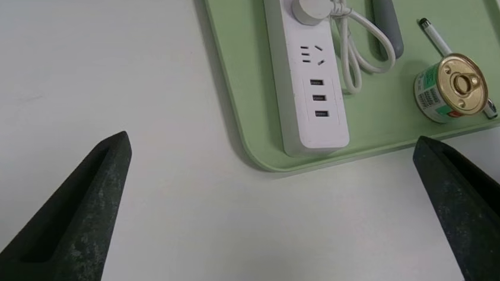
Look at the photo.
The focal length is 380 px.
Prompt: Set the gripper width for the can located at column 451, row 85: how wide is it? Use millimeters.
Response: 73 mm

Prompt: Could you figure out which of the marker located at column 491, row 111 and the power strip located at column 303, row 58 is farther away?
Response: the marker

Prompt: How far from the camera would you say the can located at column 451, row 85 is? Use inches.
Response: 14.7 in

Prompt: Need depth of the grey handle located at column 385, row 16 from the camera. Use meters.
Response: 0.388 m

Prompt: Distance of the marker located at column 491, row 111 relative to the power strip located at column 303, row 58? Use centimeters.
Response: 25.2 cm

